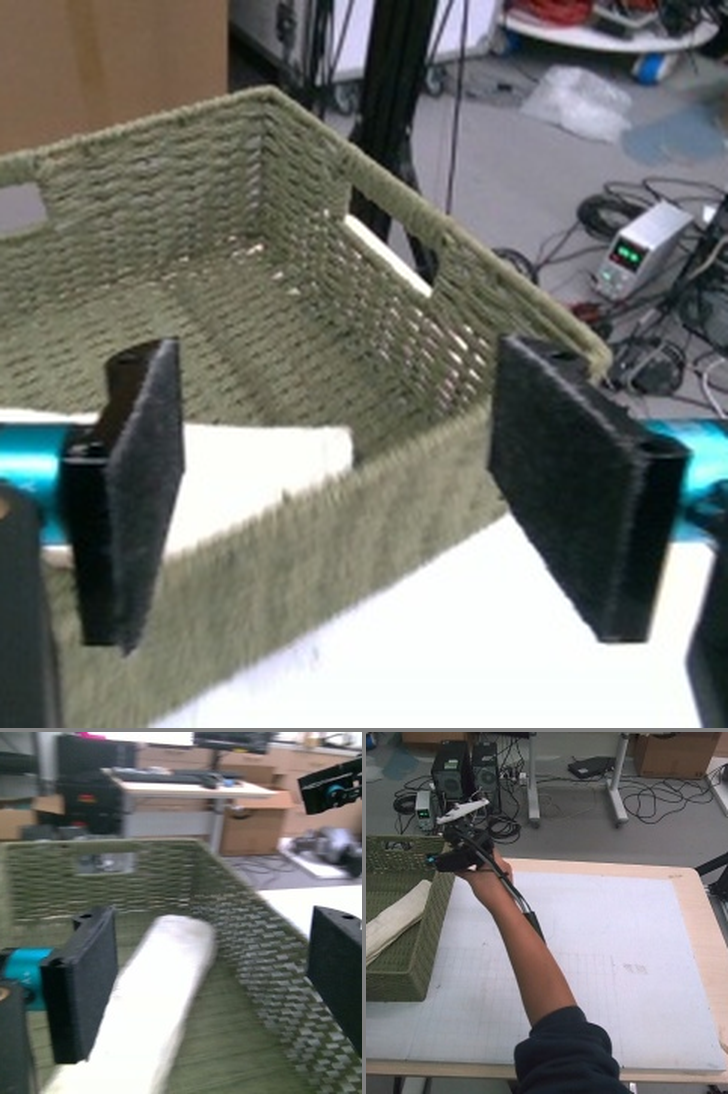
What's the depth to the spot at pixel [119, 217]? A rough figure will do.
The spot at pixel [119, 217] sits about 38 cm away.
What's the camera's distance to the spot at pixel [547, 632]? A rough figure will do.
Looks like 31 cm.
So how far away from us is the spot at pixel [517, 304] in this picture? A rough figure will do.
The depth is 30 cm.
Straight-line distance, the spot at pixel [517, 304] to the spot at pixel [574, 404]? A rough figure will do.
Looks like 22 cm.
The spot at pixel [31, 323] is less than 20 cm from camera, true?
No.
